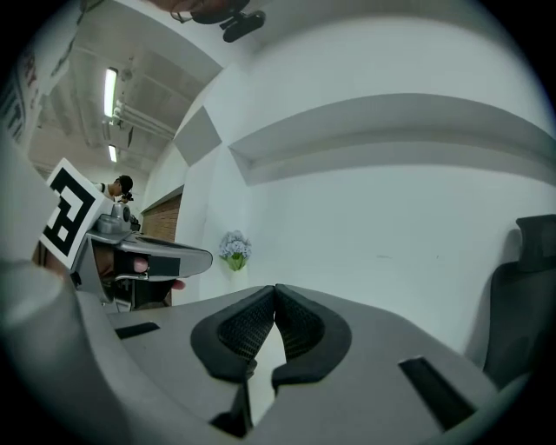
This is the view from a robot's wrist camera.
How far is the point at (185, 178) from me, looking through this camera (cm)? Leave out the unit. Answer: 89.6
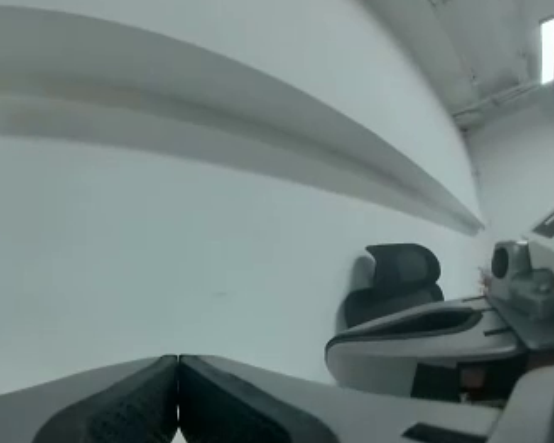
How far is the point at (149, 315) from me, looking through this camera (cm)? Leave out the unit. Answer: 38.5
